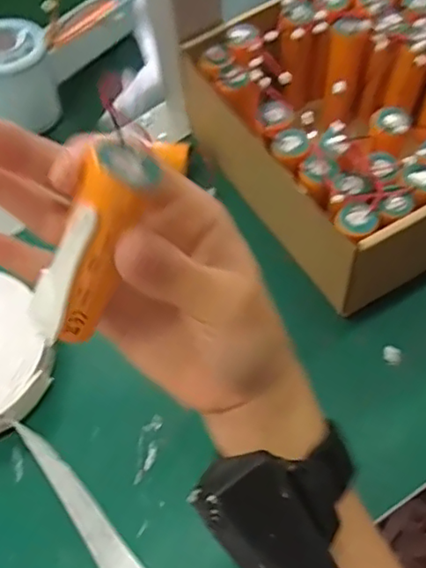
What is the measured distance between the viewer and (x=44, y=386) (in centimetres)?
35.5

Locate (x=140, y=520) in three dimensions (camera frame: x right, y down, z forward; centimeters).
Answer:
(-4.1, 13.3, 31.7)

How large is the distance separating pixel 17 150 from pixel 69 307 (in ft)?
0.171

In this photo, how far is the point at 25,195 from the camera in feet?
0.721

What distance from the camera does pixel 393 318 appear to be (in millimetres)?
372

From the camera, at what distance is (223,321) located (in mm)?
216

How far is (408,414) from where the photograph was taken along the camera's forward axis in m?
0.338

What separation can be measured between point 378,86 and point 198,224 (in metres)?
0.254

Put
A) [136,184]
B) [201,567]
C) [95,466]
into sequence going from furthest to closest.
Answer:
1. [95,466]
2. [201,567]
3. [136,184]

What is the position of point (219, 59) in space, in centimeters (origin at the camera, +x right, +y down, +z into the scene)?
(0.5, -13.7, 40.0)

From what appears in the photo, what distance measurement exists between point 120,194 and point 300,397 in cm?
11.8

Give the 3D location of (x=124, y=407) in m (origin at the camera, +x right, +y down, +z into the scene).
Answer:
(-0.054, 0.076, 0.354)

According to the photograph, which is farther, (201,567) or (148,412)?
(148,412)

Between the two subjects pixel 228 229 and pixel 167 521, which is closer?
pixel 228 229

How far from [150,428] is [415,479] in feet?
0.513

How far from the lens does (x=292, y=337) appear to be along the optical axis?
0.363 m

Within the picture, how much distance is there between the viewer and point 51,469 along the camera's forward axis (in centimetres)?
32.2

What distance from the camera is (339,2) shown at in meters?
0.417

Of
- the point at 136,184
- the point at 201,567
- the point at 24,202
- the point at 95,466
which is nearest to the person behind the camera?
the point at 136,184

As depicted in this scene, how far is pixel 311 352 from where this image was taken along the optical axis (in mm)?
361

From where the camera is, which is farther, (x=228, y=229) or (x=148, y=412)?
(x=148, y=412)

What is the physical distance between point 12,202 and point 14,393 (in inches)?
6.17

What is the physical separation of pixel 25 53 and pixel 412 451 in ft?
1.230
